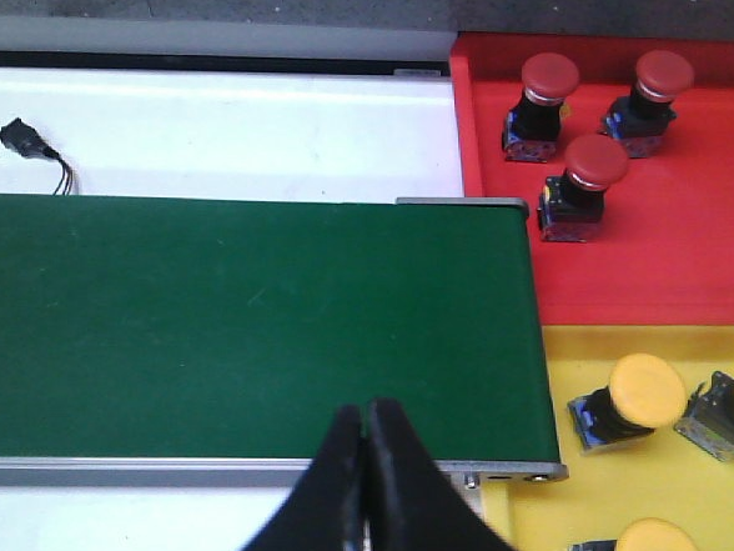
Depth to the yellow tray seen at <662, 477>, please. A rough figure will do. I'd say 0.36m.
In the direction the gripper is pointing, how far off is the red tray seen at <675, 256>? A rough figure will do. The red tray seen at <675, 256> is 0.31m ahead.
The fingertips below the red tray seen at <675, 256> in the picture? Yes.
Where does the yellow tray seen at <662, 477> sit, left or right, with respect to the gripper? The answer is right.
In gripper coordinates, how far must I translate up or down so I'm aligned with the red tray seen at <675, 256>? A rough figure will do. Shift 0.06m down.
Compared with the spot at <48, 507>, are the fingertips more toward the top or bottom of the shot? The fingertips are nearer the top of the shot than the spot at <48, 507>.
